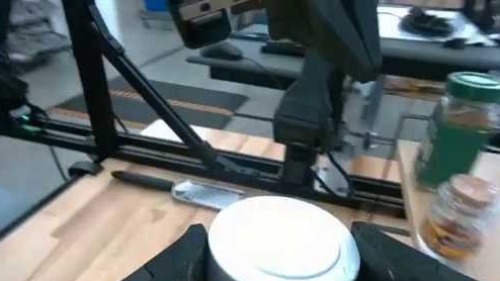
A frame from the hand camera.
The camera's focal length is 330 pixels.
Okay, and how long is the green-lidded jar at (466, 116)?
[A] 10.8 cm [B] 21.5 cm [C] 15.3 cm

A

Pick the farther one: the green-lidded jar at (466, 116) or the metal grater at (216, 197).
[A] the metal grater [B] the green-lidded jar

A

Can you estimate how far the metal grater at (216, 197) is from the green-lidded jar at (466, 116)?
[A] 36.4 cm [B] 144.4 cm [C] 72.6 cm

A

